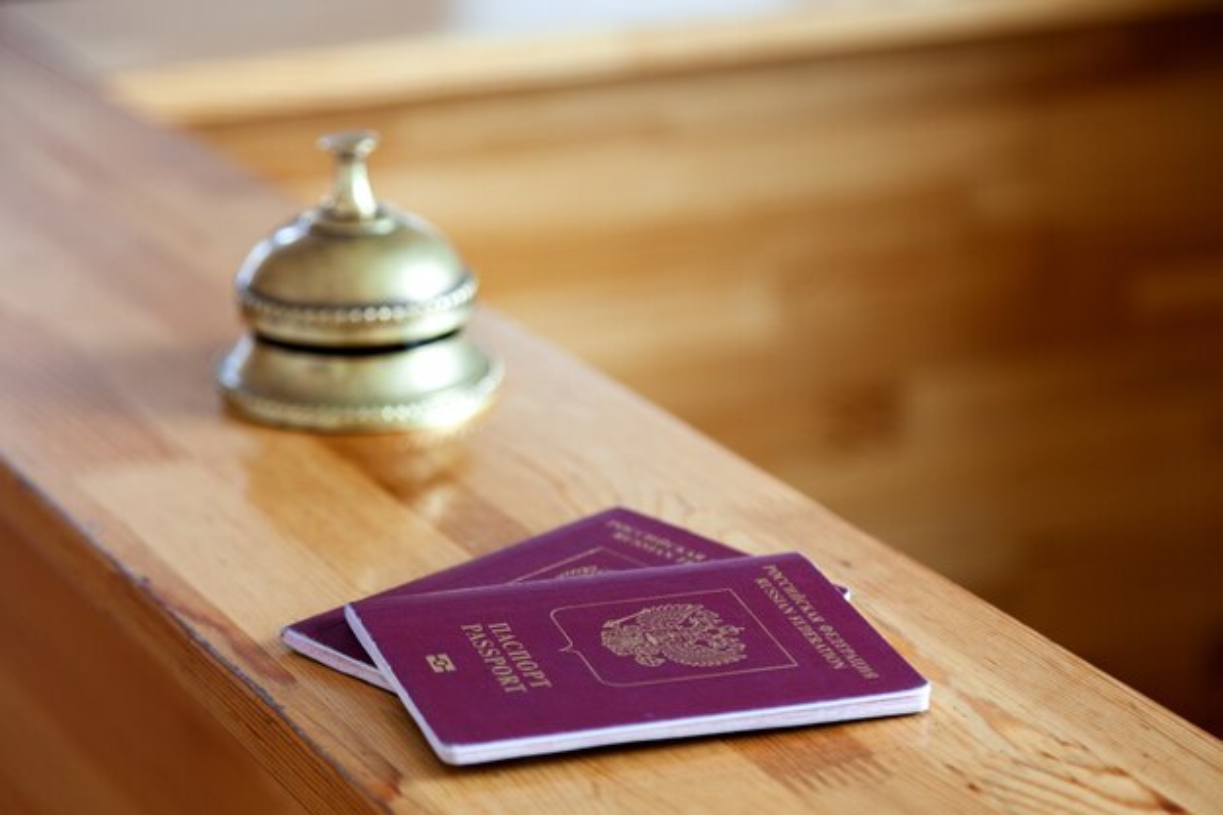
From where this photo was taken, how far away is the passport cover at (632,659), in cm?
roughly 83.9 cm
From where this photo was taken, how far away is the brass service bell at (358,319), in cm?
roughly 99.9 cm
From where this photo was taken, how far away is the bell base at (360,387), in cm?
roughly 101.4 cm
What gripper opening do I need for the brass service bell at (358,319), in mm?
roughly 82 mm
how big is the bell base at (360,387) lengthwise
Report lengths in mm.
roughly 84 mm
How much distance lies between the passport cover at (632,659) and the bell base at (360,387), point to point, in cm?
roughly 20.5 cm
